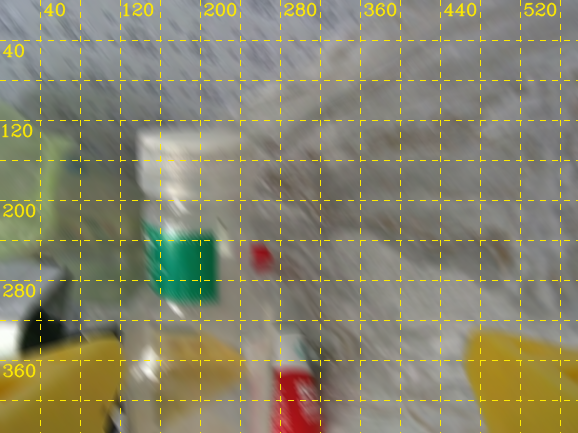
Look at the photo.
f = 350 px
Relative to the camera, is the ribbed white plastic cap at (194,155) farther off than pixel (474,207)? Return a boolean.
False

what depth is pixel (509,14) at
13.5 in.

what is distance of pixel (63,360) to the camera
3.0 in.

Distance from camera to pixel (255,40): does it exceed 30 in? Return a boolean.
False

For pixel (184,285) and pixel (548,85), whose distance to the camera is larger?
Pixel (548,85).

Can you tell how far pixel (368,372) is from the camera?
12.2 in.

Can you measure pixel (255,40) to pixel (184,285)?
19.2 in.

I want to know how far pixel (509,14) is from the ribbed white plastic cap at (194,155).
15.1 in.

